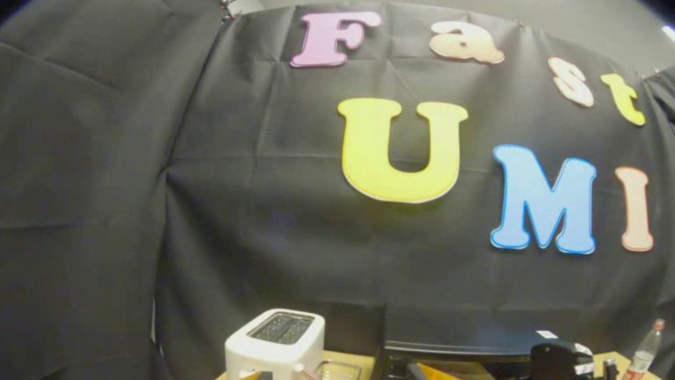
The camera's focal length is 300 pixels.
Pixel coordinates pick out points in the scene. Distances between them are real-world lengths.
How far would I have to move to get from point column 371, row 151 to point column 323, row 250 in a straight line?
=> 31.9cm
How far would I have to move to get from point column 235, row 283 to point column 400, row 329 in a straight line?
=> 50.8cm
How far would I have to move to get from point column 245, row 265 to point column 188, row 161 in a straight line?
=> 40.1cm
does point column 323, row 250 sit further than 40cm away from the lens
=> yes
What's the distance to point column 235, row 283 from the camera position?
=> 73.0cm
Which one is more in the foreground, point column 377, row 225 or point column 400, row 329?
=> point column 400, row 329
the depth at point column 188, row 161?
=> 80.1cm
